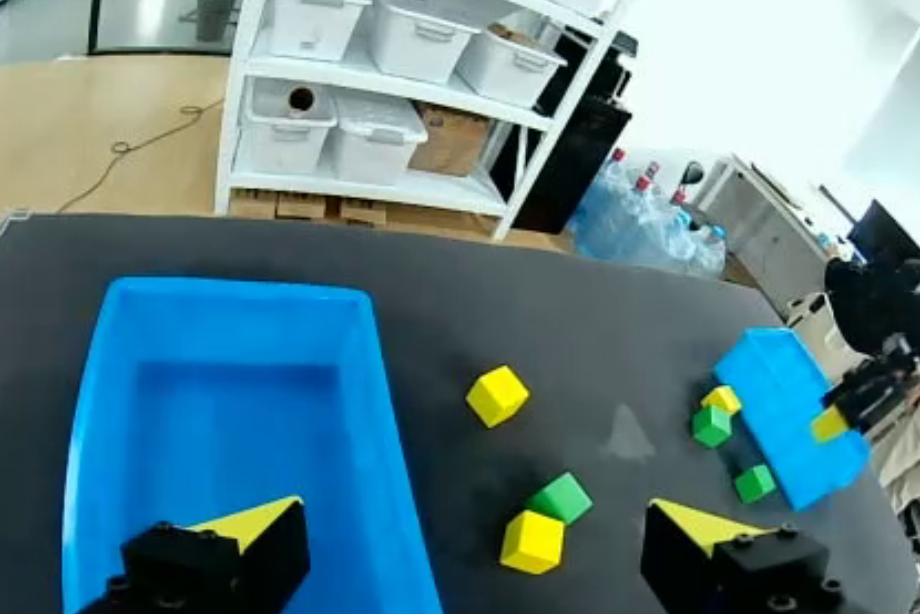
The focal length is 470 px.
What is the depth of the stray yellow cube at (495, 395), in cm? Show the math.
Physical size: about 4.0 cm
Opposite edges: (477, 411), (518, 377)
Apparent size = sqrt((518 - 477)^2 + (411 - 377)^2) = 53 px
Distance from the camera = focal length * physical size / apparent size = 470 * 4.0 / 53 = 35.5 cm
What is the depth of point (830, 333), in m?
1.527
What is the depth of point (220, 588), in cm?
6.9
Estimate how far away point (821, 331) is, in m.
1.567
